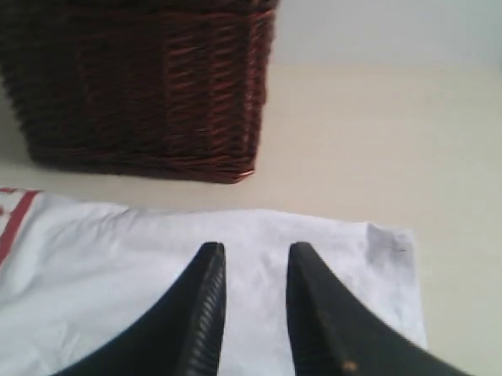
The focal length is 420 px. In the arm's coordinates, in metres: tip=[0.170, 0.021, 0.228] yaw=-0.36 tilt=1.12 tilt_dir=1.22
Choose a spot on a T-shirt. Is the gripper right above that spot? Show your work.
T-shirt: pixel (113, 284)
Going straight down, the gripper lands: below the image
Offset right in the image ≈ -0.132 m
Offset up in the image ≈ 0.127 m
Image right, in the arm's axes = (cos(yaw), sin(yaw)) = (cos(-0.36), sin(-0.36)) = (0.936, -0.352)
Image up, in the arm's axes = (-sin(yaw), cos(yaw)) = (0.352, 0.936)
Move = offset right × image right + offset up × image up = -0.132 × (0.936, -0.352) + 0.127 × (0.352, 0.936) = (-0.079, 0.165) m
Goal = tip + move = (0.170, 0.021) + (-0.079, 0.165) = (0.091, 0.186) m
Length of the move = √((-0.079)² + 0.165²) = 0.183 m
Lined up (within 0.02 m)? 0.183 ≥ 0.02, so no
